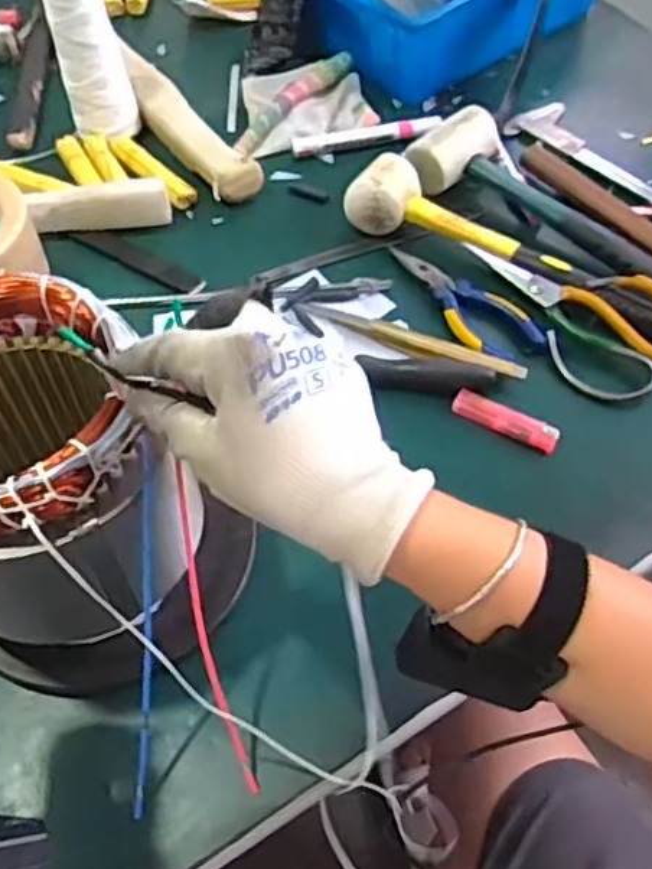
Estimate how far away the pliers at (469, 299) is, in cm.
64.0
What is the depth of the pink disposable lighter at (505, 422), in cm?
58.6
